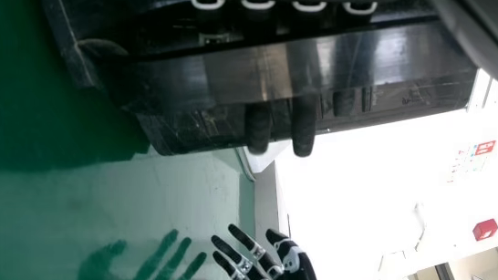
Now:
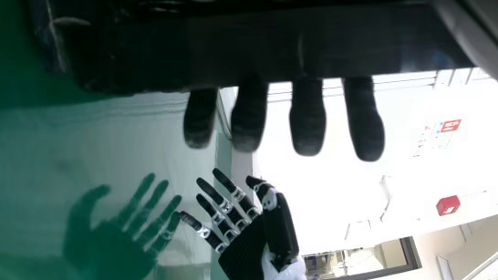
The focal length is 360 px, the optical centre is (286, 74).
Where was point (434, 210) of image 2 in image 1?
[471, 235]
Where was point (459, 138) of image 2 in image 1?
[494, 160]
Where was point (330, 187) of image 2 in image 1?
[361, 219]
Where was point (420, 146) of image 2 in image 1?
[454, 171]
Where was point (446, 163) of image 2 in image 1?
[481, 187]
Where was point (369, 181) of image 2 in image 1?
[402, 210]
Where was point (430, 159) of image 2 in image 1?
[464, 184]
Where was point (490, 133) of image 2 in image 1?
out of view
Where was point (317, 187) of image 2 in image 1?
[348, 220]
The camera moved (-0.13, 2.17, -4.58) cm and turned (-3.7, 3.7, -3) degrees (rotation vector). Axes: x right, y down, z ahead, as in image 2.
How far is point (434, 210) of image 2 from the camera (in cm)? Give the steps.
Same point in image 1: (471, 235)
Lens distortion: too large to triangulate
Depth ≈ 123.2 cm
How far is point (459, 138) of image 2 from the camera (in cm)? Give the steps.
Same point in image 1: (494, 160)
Lens distortion: too large to triangulate
Depth ≈ 103.3 cm
